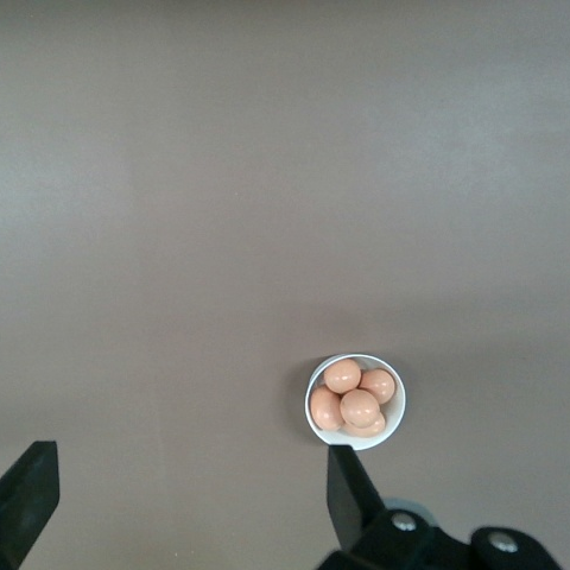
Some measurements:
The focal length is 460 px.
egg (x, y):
(359, 409)
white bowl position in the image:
(309, 405)
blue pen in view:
no
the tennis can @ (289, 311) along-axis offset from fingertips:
not in frame
